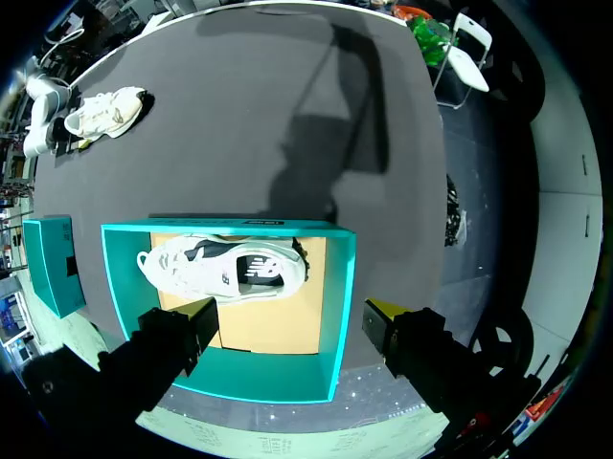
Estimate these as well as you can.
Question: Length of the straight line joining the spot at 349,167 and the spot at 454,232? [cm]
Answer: The spot at 349,167 and the spot at 454,232 sit about 96.8 centimeters from each other.

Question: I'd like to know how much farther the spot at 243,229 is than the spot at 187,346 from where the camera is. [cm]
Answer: The spot at 243,229 sits deeper in the scene than the spot at 187,346, by 14.4 centimeters.

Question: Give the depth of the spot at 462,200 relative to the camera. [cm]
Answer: The spot at 462,200 has a depth from the camera of 113.3 centimeters.

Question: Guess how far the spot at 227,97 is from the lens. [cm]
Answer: The spot at 227,97 has a depth from the camera of 32.4 centimeters.

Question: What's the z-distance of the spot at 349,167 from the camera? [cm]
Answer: The spot at 349,167 sits 35.0 centimeters from the camera.

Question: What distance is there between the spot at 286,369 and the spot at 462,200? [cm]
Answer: Measured in 3D, the distance from the spot at 286,369 to the spot at 462,200 is 155.2 centimeters.

